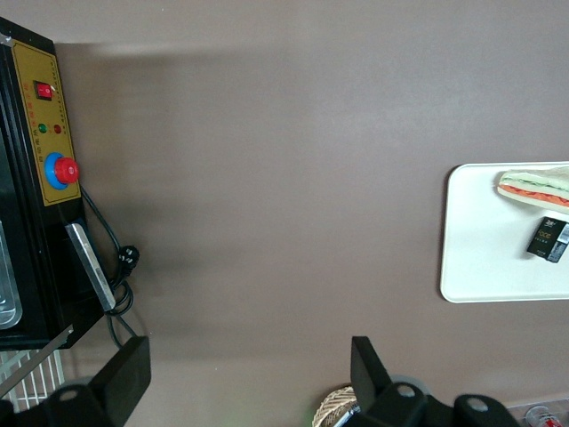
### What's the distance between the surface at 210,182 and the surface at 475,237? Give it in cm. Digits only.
46.9

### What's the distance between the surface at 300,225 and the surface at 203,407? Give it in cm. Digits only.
41.4

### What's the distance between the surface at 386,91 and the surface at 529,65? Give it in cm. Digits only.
22.9

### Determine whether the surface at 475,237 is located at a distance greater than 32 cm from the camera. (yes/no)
yes

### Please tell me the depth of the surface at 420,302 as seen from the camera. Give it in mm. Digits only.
632

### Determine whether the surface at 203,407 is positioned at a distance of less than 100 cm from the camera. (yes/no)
yes

